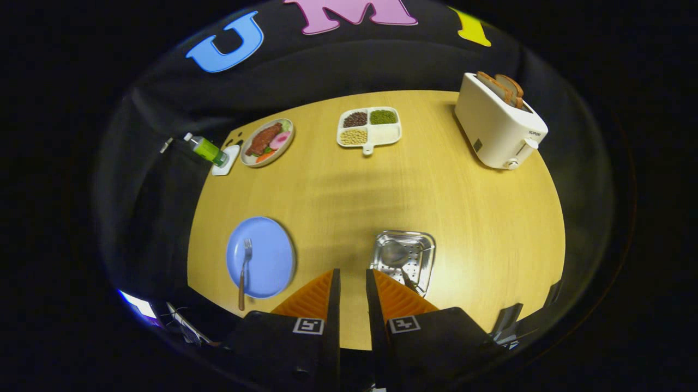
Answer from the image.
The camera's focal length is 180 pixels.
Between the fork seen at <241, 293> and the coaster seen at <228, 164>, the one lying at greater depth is the coaster.
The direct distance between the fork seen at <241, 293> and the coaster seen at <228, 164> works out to 20.3 inches.
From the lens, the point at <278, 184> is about 16.8 inches away.
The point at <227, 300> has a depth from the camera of 12.9 inches.
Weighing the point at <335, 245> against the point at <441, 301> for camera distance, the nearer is the point at <441, 301>.
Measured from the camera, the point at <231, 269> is 13.0 inches away.
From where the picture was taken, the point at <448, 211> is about 11.6 inches away.
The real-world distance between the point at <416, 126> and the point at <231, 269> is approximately 24.2 inches.
